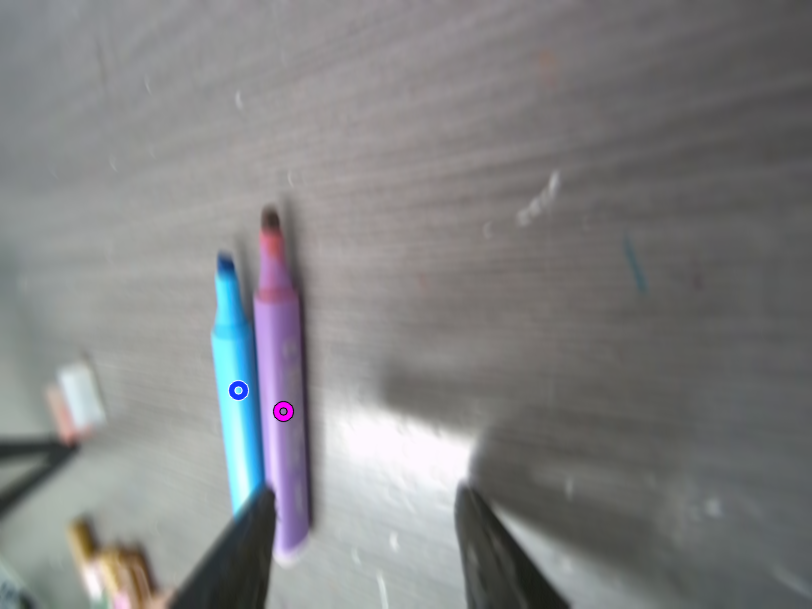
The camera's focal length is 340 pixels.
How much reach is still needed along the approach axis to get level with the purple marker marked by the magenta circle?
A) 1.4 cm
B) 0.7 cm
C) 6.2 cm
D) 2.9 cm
D

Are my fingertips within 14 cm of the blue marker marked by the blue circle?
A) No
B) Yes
B

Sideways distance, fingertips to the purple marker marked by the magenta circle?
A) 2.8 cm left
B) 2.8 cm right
A

